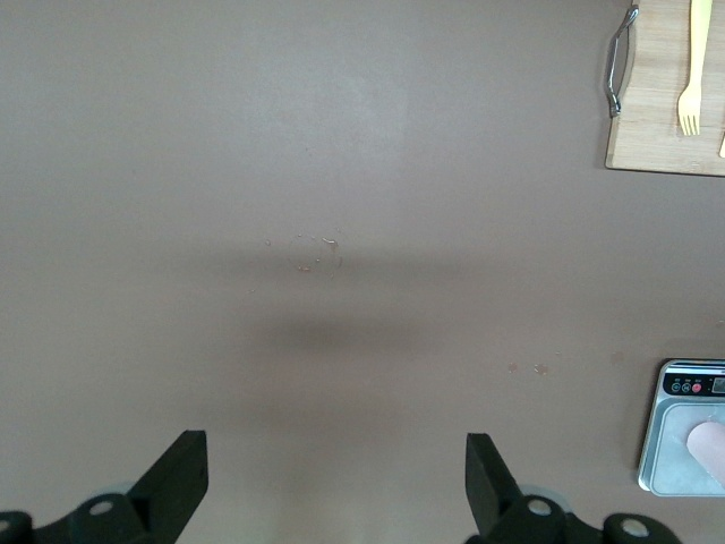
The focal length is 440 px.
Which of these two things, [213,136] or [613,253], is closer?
[213,136]

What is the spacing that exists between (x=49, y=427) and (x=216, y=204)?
390 mm

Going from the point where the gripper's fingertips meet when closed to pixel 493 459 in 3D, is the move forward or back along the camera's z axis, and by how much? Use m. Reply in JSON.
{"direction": "back", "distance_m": 0.036}

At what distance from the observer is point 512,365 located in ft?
1.96

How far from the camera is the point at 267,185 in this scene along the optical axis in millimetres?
529

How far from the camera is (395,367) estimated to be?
0.59 metres

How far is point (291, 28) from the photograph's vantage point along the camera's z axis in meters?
0.49

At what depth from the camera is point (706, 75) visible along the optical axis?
1.654 ft

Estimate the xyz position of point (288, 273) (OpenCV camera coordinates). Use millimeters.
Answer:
(-98, -4, 556)

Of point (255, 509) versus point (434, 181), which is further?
point (255, 509)

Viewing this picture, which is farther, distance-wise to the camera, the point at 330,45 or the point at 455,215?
the point at 455,215

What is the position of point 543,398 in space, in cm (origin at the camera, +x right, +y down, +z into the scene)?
(24.8, 17.0, 61.2)

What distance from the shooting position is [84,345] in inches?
22.33

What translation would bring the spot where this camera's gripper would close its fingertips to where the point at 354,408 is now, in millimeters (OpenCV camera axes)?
(-6, 119, 439)

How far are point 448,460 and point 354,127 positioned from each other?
47.3cm

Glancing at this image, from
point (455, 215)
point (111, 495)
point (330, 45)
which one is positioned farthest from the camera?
point (455, 215)

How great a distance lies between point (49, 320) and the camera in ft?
1.83

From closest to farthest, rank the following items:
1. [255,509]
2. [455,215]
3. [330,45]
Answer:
[330,45] → [455,215] → [255,509]

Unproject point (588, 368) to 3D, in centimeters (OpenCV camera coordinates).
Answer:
(30.8, 12.7, 60.4)

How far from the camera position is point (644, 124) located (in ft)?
1.70

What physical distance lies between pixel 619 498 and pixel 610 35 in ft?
2.10

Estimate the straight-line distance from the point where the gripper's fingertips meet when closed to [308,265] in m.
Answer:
0.40

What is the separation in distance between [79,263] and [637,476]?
0.83 metres

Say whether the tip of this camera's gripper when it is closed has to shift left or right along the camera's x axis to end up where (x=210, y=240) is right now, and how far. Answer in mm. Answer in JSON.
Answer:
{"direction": "left", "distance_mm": 183}

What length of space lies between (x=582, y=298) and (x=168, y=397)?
0.57 metres

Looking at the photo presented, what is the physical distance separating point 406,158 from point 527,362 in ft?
1.04

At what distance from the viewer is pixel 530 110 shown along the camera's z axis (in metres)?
0.52
